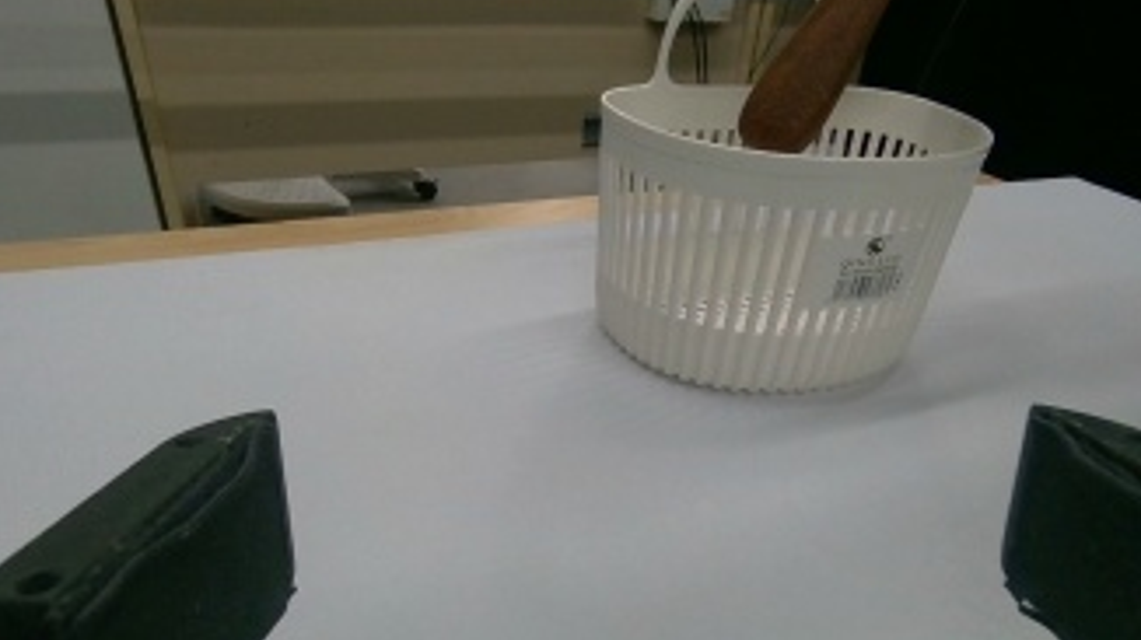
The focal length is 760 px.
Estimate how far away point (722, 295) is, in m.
0.291
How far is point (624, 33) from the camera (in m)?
1.478
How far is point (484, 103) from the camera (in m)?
1.459
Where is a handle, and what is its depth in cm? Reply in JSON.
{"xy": [666, 43], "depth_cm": 32.5}
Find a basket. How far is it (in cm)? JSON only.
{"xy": [771, 250], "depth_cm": 27.5}
